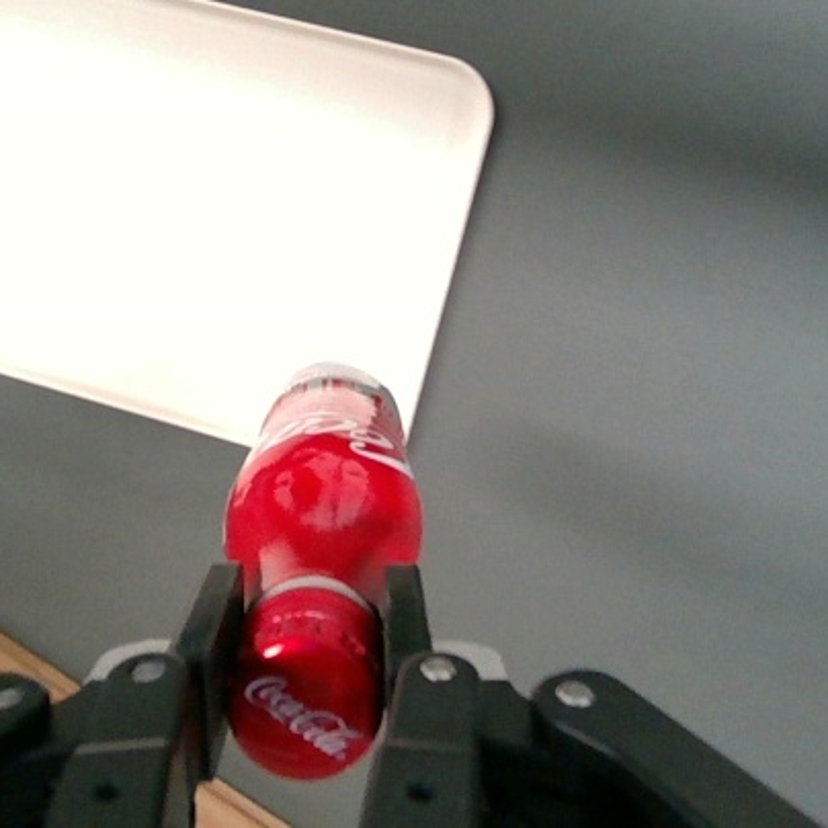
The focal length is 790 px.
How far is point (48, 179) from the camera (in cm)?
51.7
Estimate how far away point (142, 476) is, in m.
0.53
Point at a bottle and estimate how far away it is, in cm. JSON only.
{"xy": [322, 515], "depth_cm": 16.6}
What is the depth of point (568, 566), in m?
0.51
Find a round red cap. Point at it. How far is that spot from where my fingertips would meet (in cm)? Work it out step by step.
Where the fingertips would meet: at (302, 608), depth ≈ 15.5 cm
Round red cap: at (308, 679), depth ≈ 12.3 cm
Forward = object depth - fingertip depth = 12.3 - 15.5 = -3.2 cm
Right of the fingertips ≈ 0.3 cm
Down from the fingertips ≈ 0.0 cm
Straight-line distance = √(forward² + right² + down²) = √((-3.2)² + 0.3² + 0.0²) = 3.2 cm
